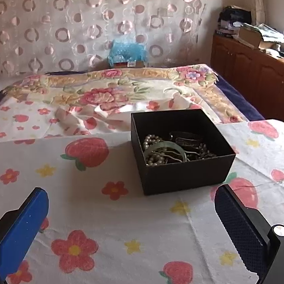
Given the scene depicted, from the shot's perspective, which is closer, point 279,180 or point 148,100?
point 279,180

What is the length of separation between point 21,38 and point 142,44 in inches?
48.40

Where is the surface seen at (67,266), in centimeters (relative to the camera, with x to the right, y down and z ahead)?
(-7.9, 13.7, 18.7)

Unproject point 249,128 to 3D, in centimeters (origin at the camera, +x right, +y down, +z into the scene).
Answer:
(23.3, -2.6, 40.8)

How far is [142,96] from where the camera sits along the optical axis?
111.3 cm

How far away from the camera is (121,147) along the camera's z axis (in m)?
0.350

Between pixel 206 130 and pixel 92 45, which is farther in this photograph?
pixel 92 45

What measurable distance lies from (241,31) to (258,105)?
27.61 inches

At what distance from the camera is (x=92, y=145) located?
0.353m

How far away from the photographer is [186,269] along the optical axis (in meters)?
0.192

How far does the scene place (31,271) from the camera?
17.3 cm

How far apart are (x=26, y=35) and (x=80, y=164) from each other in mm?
1932

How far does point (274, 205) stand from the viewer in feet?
0.826

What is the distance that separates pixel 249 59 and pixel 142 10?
43.43 inches

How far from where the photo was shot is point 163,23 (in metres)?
1.812

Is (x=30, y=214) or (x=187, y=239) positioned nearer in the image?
(x=30, y=214)

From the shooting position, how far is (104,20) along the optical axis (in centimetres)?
170.8
